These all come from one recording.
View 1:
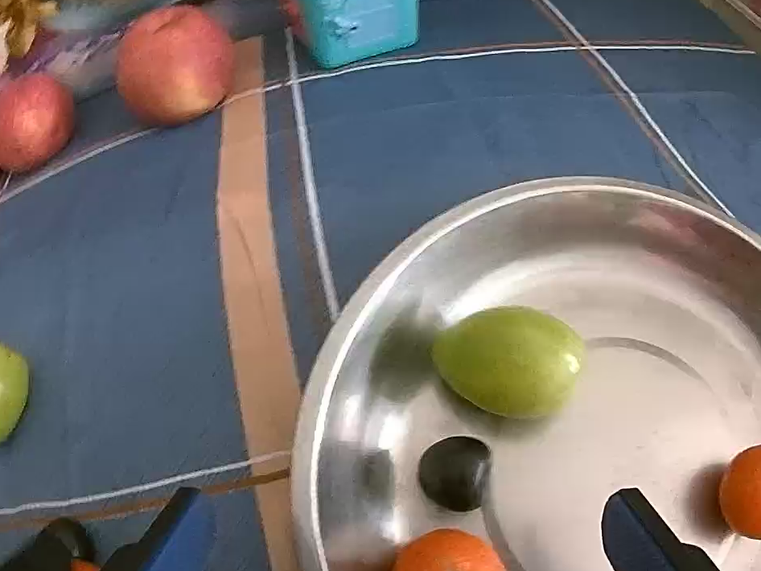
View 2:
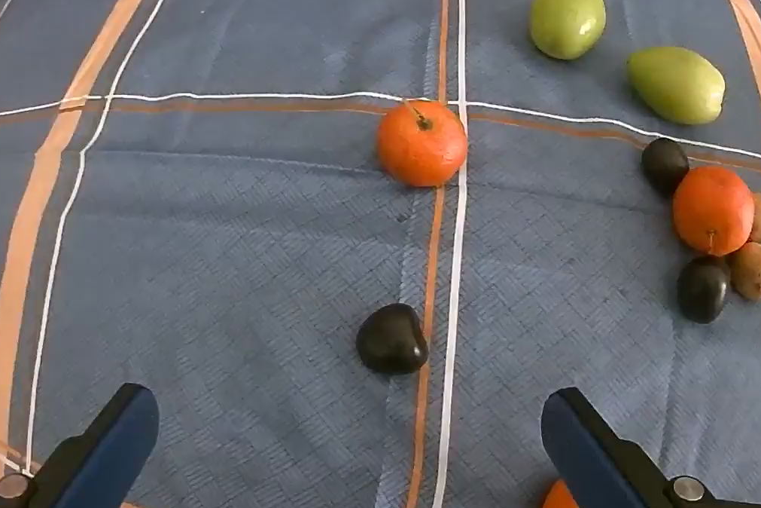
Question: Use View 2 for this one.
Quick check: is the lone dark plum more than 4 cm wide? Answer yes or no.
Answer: no

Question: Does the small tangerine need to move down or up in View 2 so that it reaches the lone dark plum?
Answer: down

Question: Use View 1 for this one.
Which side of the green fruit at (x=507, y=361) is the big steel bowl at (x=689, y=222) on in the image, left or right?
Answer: right

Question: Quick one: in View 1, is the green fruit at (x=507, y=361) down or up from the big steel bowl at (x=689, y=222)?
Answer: down

